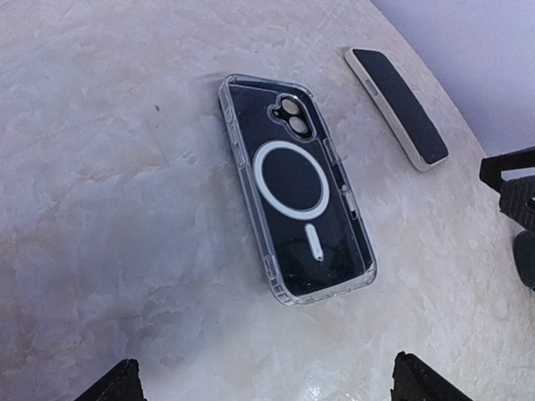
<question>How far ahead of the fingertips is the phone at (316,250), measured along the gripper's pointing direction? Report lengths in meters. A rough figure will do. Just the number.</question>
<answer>0.10</answer>
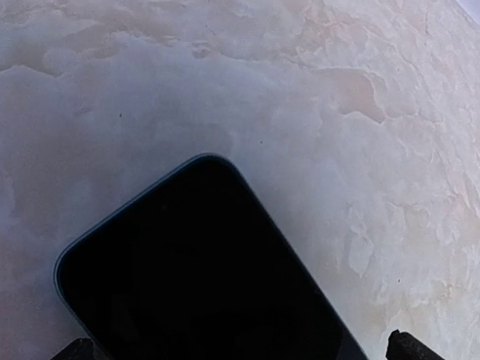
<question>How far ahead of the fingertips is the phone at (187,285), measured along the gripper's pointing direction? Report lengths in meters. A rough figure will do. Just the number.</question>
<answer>0.02</answer>
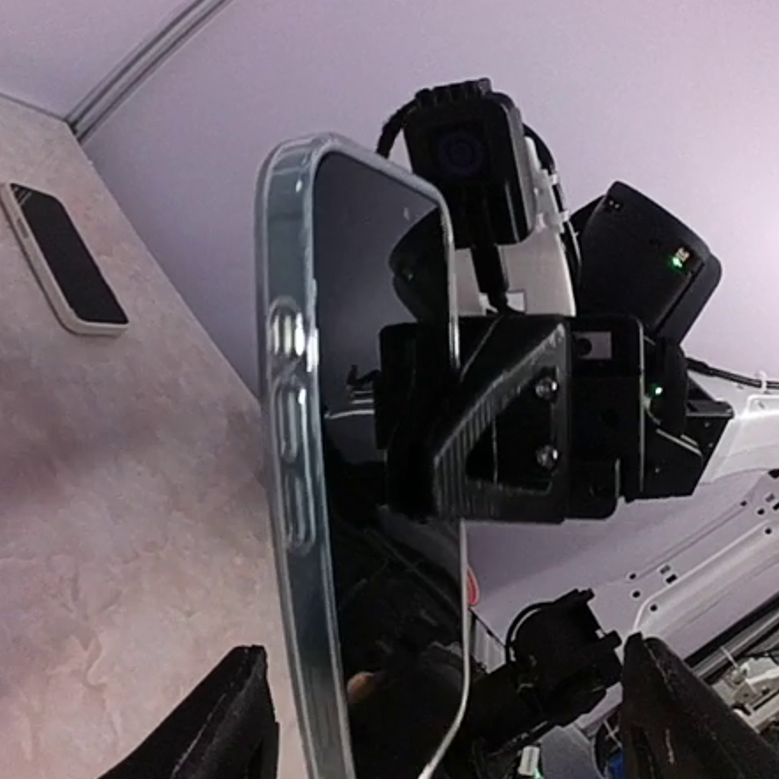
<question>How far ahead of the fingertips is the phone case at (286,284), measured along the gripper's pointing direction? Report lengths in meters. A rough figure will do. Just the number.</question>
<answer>0.03</answer>
